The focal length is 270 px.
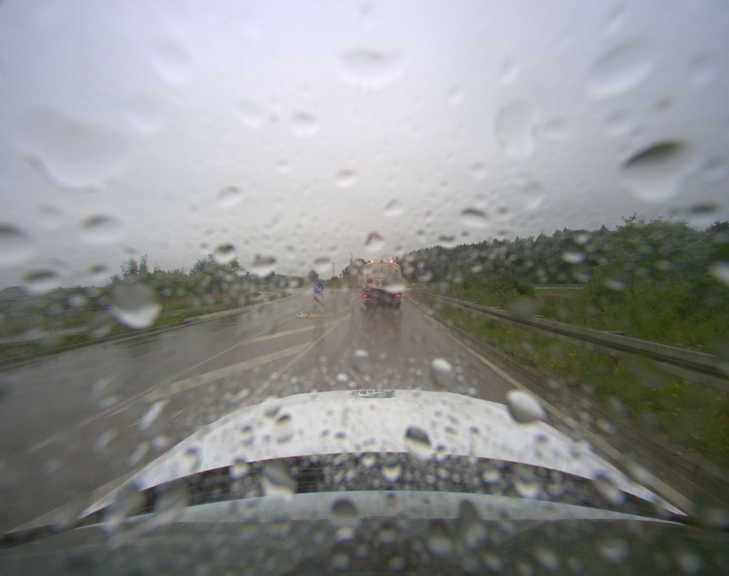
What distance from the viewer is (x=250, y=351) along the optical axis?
6.51 meters

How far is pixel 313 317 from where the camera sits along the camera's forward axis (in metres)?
13.7

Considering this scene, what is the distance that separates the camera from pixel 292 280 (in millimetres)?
13665

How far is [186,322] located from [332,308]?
21.8 feet

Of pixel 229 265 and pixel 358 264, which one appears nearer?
pixel 358 264

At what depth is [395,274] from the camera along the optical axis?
16947mm

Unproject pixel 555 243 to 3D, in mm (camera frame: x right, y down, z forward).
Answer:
(45145, -10336, 66229)

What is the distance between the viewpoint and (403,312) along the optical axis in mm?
16821

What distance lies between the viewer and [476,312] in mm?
8479

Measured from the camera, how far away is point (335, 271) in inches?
550

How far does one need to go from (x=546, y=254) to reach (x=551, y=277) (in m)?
5.86

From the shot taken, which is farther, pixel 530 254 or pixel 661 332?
pixel 530 254

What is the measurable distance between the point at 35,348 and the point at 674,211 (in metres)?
18.2

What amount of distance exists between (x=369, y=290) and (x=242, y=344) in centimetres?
1033

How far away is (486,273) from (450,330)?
36.4 meters

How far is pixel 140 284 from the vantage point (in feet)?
60.4

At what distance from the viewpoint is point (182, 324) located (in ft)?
39.6

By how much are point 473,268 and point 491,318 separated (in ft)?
224

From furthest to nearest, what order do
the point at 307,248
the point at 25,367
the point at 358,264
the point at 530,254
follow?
the point at 530,254, the point at 358,264, the point at 307,248, the point at 25,367

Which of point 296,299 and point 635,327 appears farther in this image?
point 296,299

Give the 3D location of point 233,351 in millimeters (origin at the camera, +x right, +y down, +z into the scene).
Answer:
(-3255, 1537, 6539)

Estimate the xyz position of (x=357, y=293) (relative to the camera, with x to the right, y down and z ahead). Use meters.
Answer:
(-0.78, 0.46, 17.03)

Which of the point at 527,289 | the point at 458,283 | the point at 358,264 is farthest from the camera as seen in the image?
the point at 527,289
